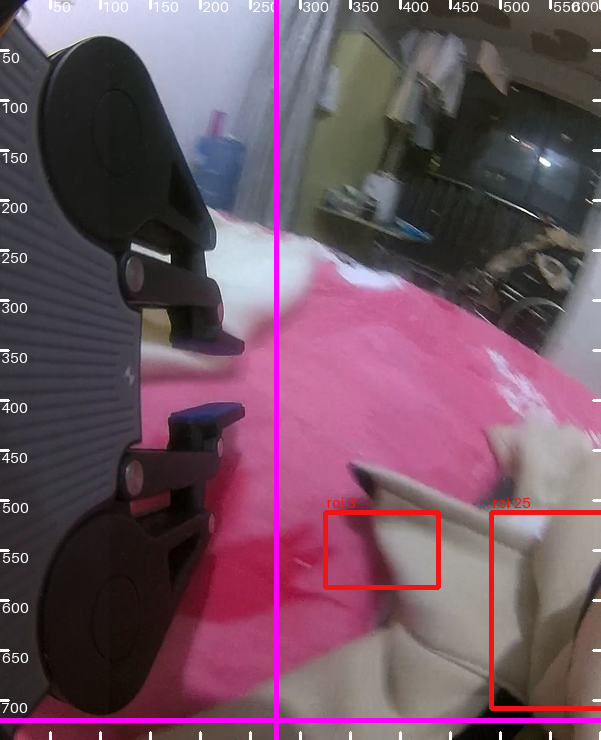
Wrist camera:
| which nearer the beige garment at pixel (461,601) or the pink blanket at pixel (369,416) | beige garment |
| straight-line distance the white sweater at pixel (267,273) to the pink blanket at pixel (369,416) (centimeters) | 17 |
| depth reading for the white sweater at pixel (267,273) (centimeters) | 31 |
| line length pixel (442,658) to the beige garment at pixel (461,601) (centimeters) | 2 |
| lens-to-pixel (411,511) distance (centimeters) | 11 |
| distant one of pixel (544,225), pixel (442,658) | pixel (544,225) |
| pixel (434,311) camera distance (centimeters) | 42 |
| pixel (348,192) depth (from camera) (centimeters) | 197 |
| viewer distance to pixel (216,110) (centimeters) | 129 |
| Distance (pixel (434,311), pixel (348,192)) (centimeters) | 190 |
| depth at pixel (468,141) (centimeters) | 227 |
